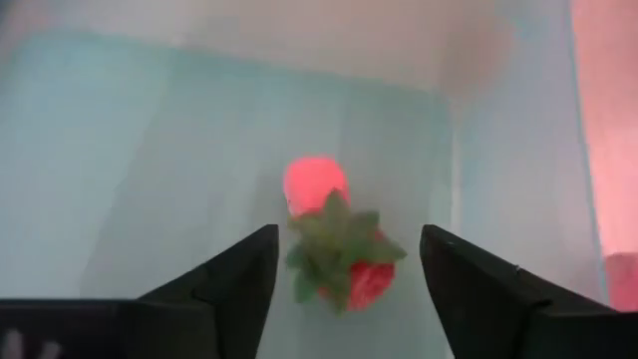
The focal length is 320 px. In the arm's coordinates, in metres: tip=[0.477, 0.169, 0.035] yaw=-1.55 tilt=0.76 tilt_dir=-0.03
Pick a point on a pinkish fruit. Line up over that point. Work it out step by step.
Pinkish fruit: at (315, 183)
Where the gripper would land: (348, 244)
Error right in the image ~ -0.012 m
Error up in the image ~ 0.025 m
Image right, in the arm's axes = (cos(yaw), sin(yaw)) = (cos(-1.55), sin(-1.55)) = (0.021, -1.000)
Image up, in the arm's axes = (-sin(yaw), cos(yaw)) = (1.000, 0.021)
Move = error right * image right + error up * image up = -0.012 * (0.021, -1.000) + 0.025 * (1.000, 0.021) = (0.025, 0.013) m
New position = tip + move = (0.477, 0.169) + (0.025, 0.013) = (0.502, 0.182) m
Length of the move = sqrt(0.025**2 + 0.013**2) = 0.028 m
Lined up before the move (within 0.02 m)? 0.028 >= 0.02, so no
